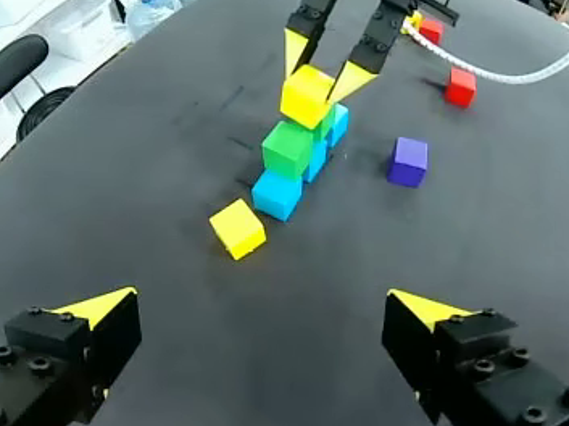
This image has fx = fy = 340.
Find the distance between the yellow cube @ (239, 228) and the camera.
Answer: Somewhere near 249 millimeters.
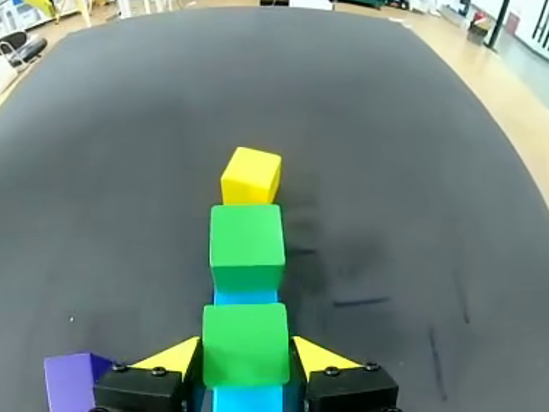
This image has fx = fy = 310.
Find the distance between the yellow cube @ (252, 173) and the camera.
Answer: Somewhere near 184 millimeters.
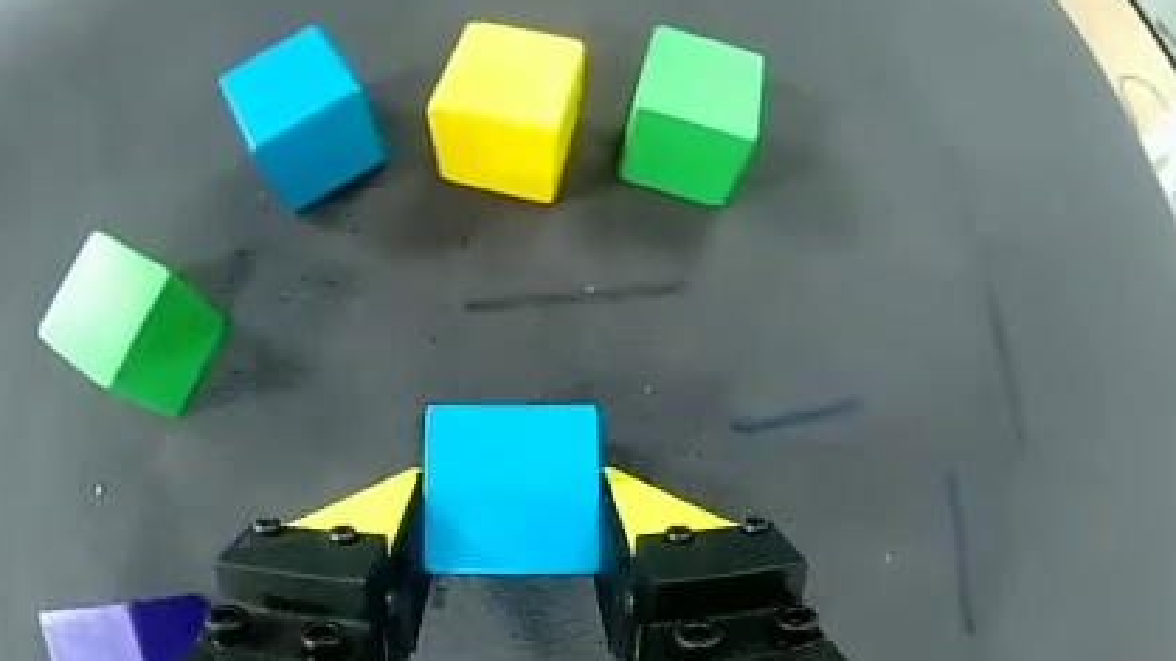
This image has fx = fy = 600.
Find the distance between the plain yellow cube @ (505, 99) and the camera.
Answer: Somewhere near 128 millimeters.
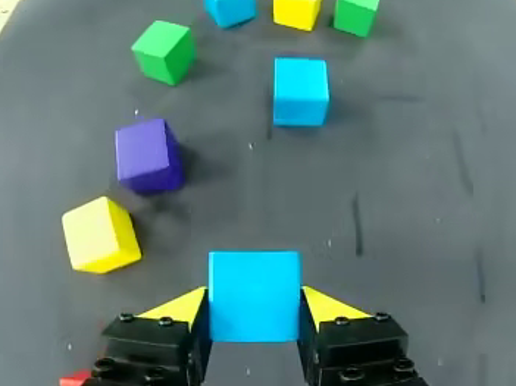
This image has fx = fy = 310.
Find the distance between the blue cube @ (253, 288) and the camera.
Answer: Somewhere near 98 millimeters.
